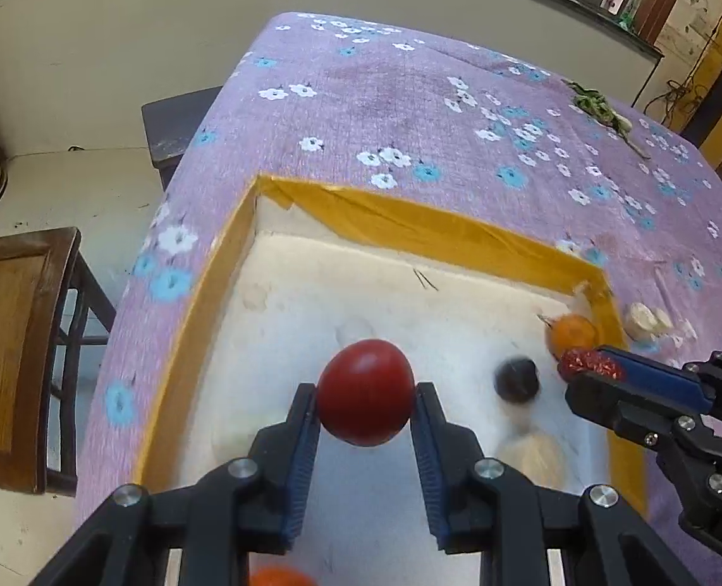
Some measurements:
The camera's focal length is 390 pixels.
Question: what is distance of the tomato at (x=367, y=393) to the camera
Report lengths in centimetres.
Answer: The depth is 10.3 cm.

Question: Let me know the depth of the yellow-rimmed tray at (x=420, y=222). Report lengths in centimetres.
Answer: It's roughly 21.7 cm from the lens.

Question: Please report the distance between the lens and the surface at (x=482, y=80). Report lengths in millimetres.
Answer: 444 mm from the camera.

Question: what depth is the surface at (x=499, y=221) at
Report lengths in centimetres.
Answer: The depth is 28.5 cm.

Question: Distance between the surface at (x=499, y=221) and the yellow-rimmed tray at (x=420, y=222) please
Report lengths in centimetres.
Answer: approx 10.2 cm

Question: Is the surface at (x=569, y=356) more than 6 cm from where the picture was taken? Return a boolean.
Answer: True

